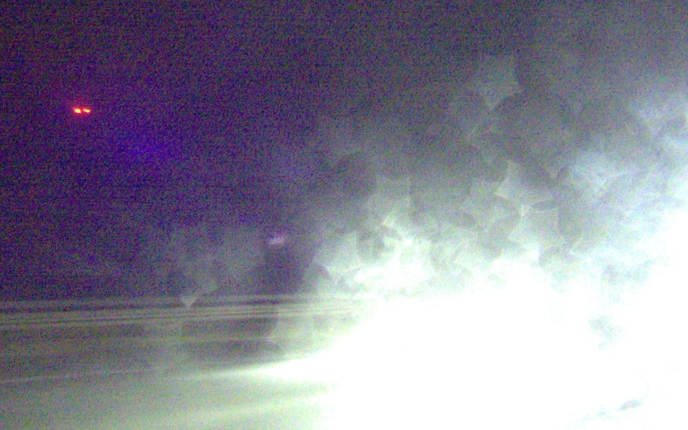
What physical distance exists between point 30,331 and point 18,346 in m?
2.39

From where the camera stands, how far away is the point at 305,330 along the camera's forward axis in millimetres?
16497

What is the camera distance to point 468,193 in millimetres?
30972

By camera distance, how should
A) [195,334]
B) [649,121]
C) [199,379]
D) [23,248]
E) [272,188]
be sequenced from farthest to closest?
[649,121]
[272,188]
[23,248]
[195,334]
[199,379]

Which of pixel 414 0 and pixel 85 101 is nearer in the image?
pixel 414 0

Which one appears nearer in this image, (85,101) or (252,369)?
(252,369)

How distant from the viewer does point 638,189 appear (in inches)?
1533

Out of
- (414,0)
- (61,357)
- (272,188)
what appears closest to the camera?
(414,0)

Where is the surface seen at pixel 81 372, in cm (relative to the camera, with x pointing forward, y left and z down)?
(1013, 375, 216)

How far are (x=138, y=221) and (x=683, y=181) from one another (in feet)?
116

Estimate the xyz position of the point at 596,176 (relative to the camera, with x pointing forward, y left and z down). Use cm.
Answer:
(4387, -1508, -214)

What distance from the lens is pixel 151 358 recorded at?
38.5 feet

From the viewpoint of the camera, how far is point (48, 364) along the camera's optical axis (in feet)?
35.8

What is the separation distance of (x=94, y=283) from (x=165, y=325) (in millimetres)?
4334

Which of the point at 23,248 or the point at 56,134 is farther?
the point at 56,134

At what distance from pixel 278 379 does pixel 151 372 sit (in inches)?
78.4

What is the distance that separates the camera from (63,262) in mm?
20942

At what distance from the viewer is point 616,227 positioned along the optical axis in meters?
37.8

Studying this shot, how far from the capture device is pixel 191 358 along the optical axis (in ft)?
38.6

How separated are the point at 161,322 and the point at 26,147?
867 centimetres

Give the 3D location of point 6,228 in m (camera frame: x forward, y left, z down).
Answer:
(18.07, 8.53, 0.33)

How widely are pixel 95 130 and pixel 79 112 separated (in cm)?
164

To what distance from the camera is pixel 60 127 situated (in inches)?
887
